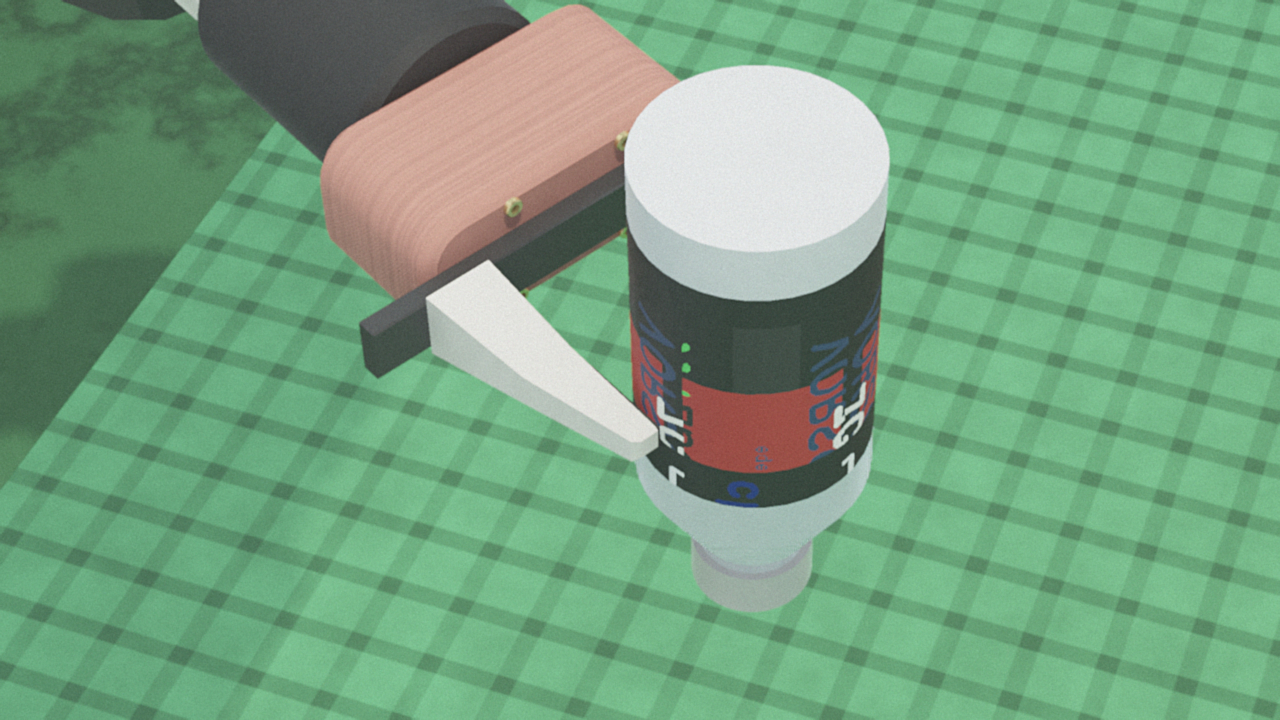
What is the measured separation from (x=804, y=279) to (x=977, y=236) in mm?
1806

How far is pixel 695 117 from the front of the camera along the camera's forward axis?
2.087 feet

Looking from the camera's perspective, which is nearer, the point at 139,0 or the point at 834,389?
the point at 834,389

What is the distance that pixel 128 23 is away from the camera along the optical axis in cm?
126.7

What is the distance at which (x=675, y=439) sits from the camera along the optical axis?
2.182 ft

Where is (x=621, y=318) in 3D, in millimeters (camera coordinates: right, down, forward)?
(-15, -33, 2339)

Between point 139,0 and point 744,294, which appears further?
point 139,0

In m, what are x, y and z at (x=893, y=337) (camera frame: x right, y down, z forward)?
(0.200, -0.018, 2.323)

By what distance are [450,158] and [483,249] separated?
0.077 feet

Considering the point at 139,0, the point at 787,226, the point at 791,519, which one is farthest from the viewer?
the point at 139,0

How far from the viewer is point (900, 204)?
7.983ft

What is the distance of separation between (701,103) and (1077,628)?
5.008 feet

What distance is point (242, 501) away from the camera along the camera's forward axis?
2202mm

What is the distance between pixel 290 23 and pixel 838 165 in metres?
0.174

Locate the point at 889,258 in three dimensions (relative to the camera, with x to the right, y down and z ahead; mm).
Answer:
(202, -82, 2387)

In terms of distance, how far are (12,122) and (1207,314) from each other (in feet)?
4.359

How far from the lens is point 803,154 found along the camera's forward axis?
0.628 meters

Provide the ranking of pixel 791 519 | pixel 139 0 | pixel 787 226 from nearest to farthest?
pixel 787 226 < pixel 791 519 < pixel 139 0

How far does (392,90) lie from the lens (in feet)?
2.353

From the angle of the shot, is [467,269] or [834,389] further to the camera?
[467,269]

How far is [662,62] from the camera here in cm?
256.2

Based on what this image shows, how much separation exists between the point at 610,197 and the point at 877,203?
108mm

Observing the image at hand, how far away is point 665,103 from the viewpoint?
639 mm
